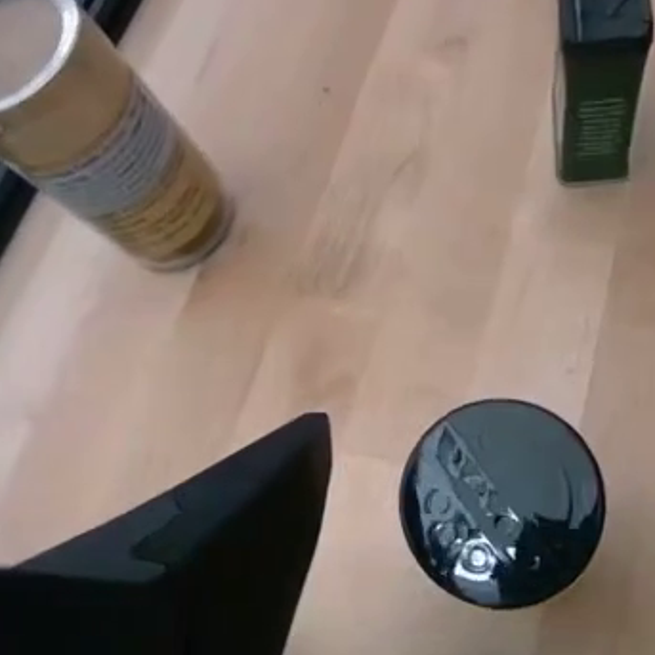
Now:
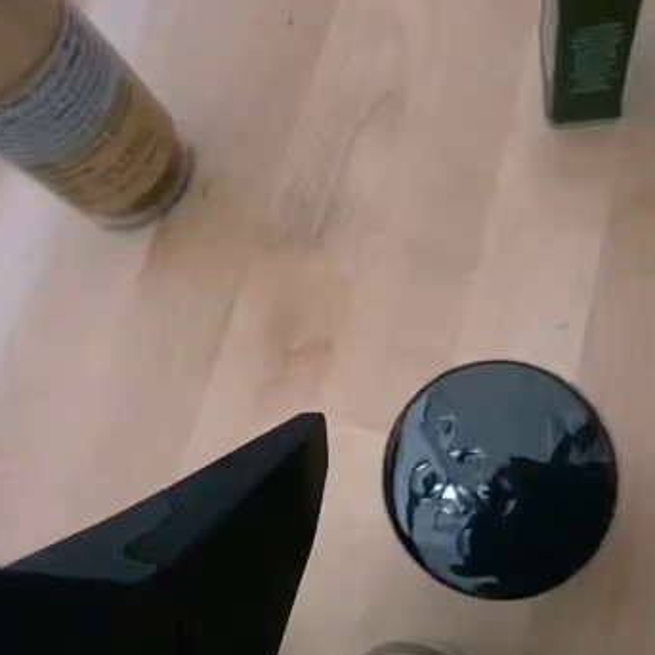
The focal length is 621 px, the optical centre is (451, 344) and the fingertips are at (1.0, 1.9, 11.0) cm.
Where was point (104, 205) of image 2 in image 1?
[152, 250]
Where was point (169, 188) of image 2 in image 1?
[211, 235]
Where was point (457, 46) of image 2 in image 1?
[476, 112]
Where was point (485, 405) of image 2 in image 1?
[494, 441]
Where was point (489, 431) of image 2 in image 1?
[495, 464]
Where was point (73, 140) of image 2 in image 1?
[132, 194]
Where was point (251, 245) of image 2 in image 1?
[283, 288]
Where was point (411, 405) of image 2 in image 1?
[426, 438]
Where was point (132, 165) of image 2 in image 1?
[181, 216]
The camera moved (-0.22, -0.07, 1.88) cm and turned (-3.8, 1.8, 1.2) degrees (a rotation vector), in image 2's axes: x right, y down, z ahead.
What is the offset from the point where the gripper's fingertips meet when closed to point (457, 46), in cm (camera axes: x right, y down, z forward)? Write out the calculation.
In image 1: (476, 112)
Lens distortion: small
Without the rotation = (476, 112) rotated by (3.8, -1.8, -1.2) degrees = (451, 64)
Shift in y = 64 - 46 = 18 px
Pixels from centre = 64 - 344 = -280 px
Depth = (focal length · move down - pixels from centre · move ahead) / shift = (621 · (-0.07) - (-280) · 1.88) / 18 = (-43.47 - (-526.4)) / 18 = 482.93 / 18 = 26.8 cm
Right of the camera = (x - centre x) · depth / focal length = (457 - 451) · 26.8 / 621 = 0.3 cm
Down from the camera = (y - centre y) · depth / focal length = (46 - 344) · 26.8 / 621 = -12.9 cm
Offset = (right, down, depth) - fingertips = (0.3, -12.9, 26.8) - (1.0, 1.9, 11.0) = (-0.7, -14.8, 15.8) cm
Would closing now pinch that exact spot? no
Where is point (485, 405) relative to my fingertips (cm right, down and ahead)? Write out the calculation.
In image 1: (494, 441)
Lens distortion: small, but the shift is too small to rely on once the turn is undone
Depth by eye ≈ 11.4 cm
Right of the camera = (x - centre x) · depth / focal length = (485 - 451) · 11.4 / 621 = 0.6 cm
Down from the camera = (y - centre y) · depth / focal length = (405 - 344) · 11.4 / 621 = 1.1 cm
Offset = (right, down, depth) - fingertips = (0.6, 1.1, 11.4) - (1.0, 1.9, 11.0) = (-0.4, -0.8, 0.4) cm
Would closing now pinch that exact spot? maybe
